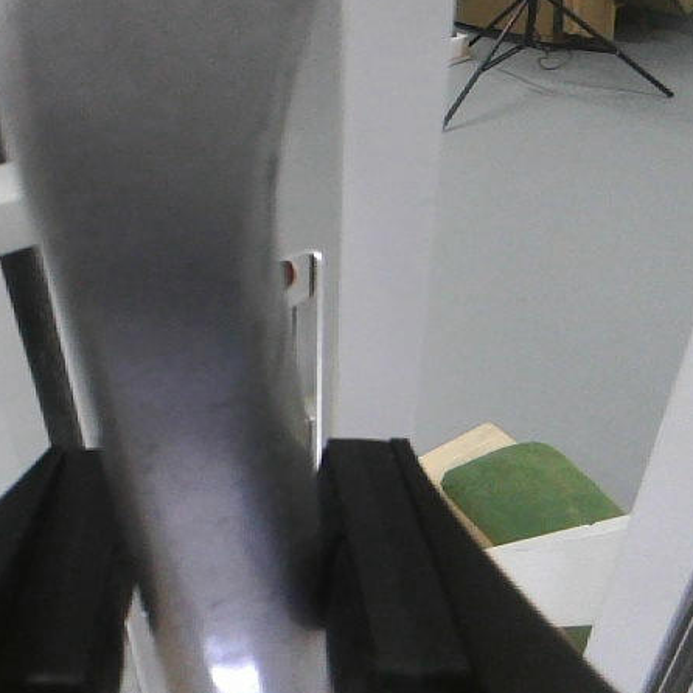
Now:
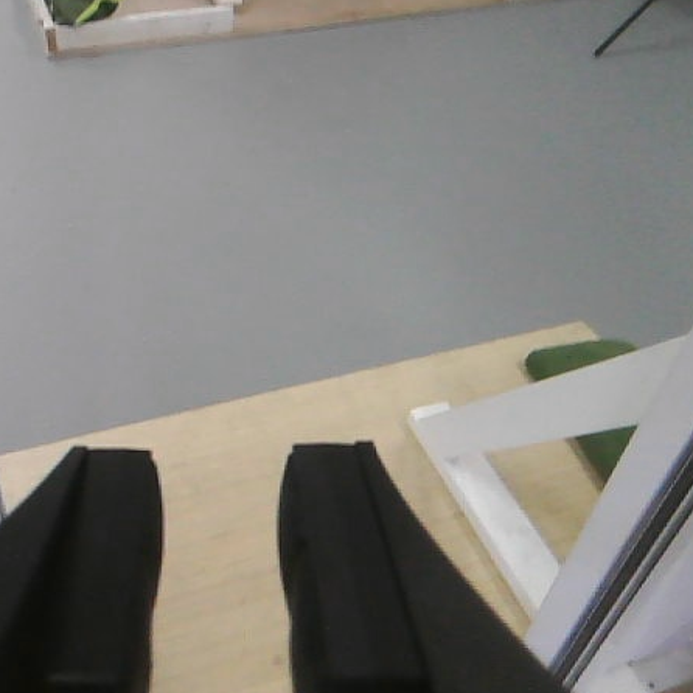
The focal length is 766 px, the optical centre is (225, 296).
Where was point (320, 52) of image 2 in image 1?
hidden
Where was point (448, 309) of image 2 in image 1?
hidden
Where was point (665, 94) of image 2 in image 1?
[513, 161]
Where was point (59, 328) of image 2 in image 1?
out of view
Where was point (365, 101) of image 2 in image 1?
hidden
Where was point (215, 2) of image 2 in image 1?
hidden
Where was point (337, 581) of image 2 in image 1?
on the gripper
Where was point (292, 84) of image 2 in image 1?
hidden
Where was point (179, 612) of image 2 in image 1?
out of view
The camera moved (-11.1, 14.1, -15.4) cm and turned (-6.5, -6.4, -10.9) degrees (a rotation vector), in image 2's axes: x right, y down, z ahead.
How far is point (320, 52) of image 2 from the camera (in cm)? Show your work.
Same point in image 1: hidden, so can't triangulate
Estimated depth ≈ 253.7 cm
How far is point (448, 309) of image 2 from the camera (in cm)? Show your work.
Same point in image 1: hidden, so can't triangulate
Estimated depth ≈ 158.5 cm
